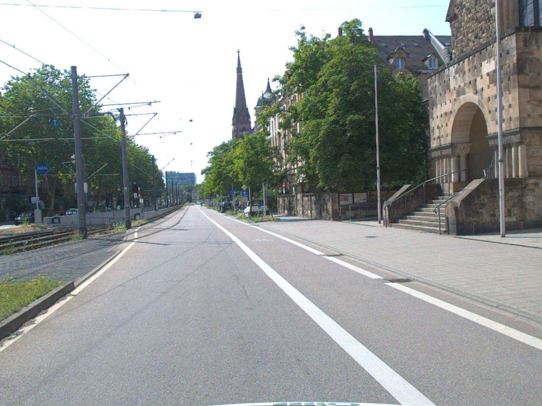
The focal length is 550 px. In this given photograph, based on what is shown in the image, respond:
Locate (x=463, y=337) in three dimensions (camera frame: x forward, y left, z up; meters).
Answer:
(6.20, -2.20, -1.47)

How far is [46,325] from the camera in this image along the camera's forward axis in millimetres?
7236

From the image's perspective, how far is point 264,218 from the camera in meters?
40.9

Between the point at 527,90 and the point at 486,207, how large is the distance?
167 inches

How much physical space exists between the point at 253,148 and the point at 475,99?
68.3ft

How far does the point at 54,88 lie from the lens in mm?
80159

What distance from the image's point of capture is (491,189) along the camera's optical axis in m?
18.9

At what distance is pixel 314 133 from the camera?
33702mm

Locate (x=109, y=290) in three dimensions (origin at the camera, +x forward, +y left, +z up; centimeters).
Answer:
(997, 290, -151)

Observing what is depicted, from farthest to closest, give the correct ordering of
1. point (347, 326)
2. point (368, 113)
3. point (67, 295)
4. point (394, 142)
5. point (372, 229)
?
point (394, 142), point (368, 113), point (372, 229), point (67, 295), point (347, 326)

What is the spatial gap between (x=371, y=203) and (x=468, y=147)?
8075 millimetres

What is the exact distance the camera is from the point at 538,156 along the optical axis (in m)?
19.6

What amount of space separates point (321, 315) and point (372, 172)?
25818 millimetres

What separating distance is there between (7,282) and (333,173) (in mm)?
24132

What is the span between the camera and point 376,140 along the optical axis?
33451mm

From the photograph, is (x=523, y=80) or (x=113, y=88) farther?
(x=113, y=88)

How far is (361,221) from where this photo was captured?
30.3 meters

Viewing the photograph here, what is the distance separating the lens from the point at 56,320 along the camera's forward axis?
7488mm

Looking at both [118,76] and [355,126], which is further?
[355,126]

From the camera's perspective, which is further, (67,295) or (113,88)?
(113,88)

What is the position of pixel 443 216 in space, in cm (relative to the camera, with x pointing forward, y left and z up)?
(2178, -692, -50)

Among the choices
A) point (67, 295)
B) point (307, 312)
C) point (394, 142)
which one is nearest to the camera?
point (307, 312)

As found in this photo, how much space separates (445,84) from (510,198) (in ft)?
24.1
